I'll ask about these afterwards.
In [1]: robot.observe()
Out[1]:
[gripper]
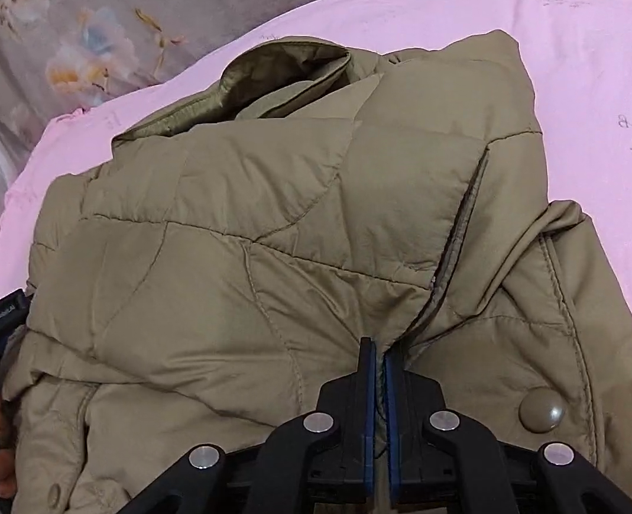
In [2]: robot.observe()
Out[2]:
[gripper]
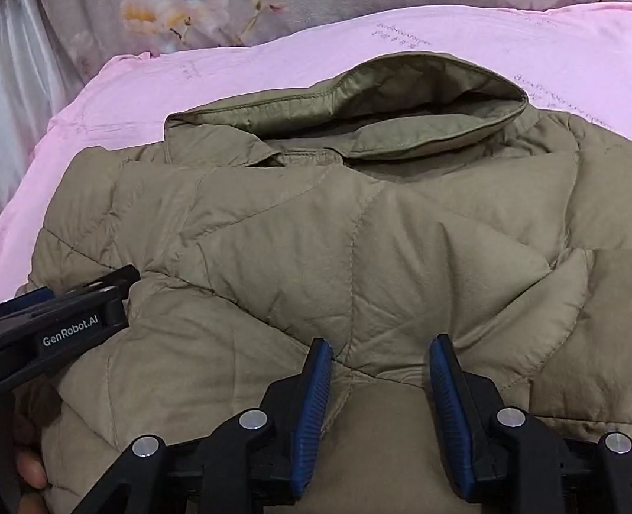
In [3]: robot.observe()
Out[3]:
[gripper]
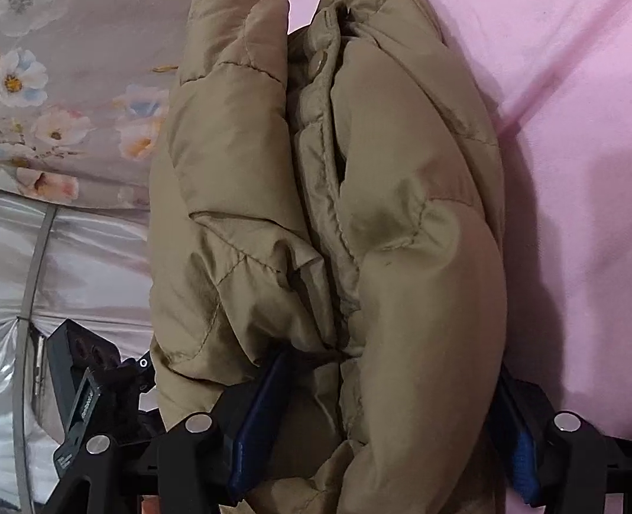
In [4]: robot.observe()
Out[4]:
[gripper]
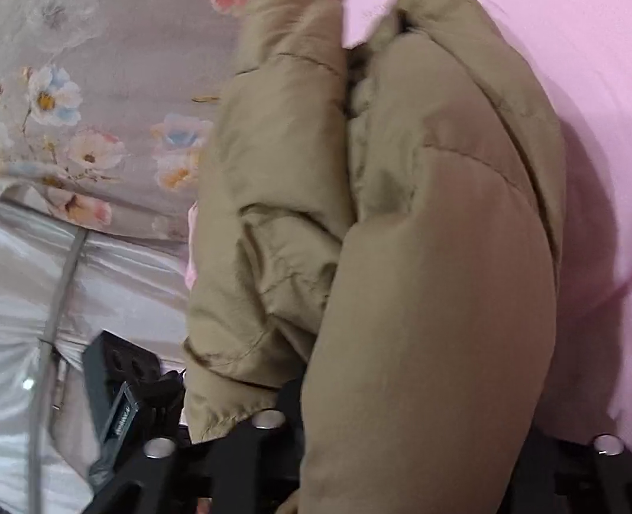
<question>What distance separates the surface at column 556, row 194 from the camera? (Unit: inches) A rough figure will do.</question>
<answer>around 3 inches</answer>
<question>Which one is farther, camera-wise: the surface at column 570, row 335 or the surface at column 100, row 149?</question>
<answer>the surface at column 100, row 149</answer>
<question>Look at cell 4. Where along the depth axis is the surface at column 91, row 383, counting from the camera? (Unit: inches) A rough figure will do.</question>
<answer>around 9 inches</answer>
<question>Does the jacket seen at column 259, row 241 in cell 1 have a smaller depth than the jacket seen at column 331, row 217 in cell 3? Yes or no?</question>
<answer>no</answer>
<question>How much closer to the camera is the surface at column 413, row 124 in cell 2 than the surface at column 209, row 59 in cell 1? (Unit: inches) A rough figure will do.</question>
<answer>14 inches</answer>
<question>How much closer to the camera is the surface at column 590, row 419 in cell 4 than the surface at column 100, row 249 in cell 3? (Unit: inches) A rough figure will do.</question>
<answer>32 inches</answer>
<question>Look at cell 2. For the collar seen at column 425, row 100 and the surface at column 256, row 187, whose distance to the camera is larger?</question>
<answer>the collar seen at column 425, row 100</answer>
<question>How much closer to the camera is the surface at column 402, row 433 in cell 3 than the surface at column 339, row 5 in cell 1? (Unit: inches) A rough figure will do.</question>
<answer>14 inches</answer>
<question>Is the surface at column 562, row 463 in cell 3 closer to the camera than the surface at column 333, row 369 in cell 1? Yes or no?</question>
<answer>yes</answer>
